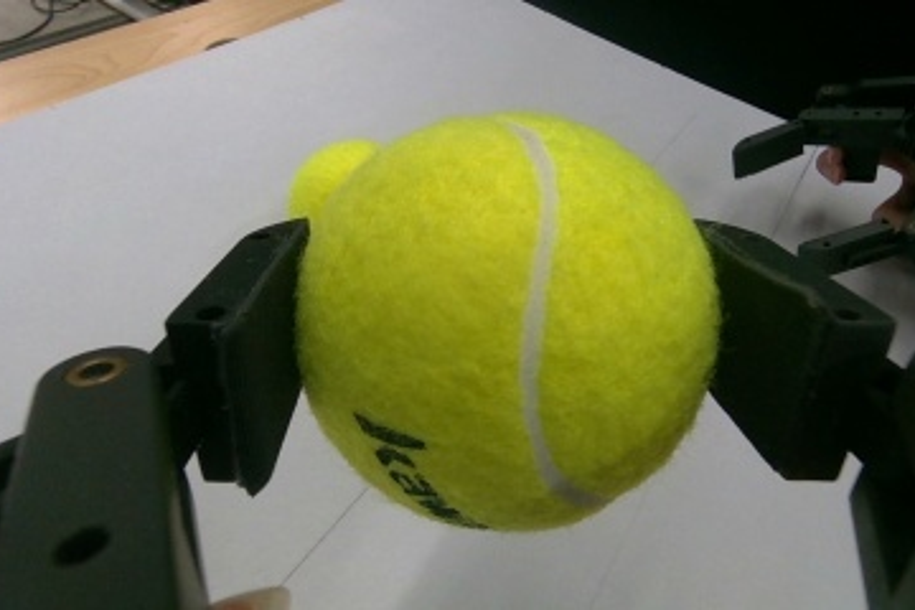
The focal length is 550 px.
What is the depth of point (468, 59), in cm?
44.8
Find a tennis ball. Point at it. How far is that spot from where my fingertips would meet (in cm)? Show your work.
Where the fingertips would meet: pixel (486, 281), depth ≈ 10.8 cm
Tennis ball: pixel (509, 291), depth ≈ 5.8 cm
Ahead = object depth - fingertip depth = 5.8 - 10.8 = -5.0 cm
Right of the fingertips ≈ 0.0 cm
Down from the fingertips ≈ 0.3 cm
Total distance = sqrt(ahead^2 + right^2 + down^2) = sqrt((-5.0)^2 + 0.0^2 + 0.3^2) = 5.0 cm
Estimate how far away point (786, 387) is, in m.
0.077
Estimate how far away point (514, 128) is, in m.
0.068
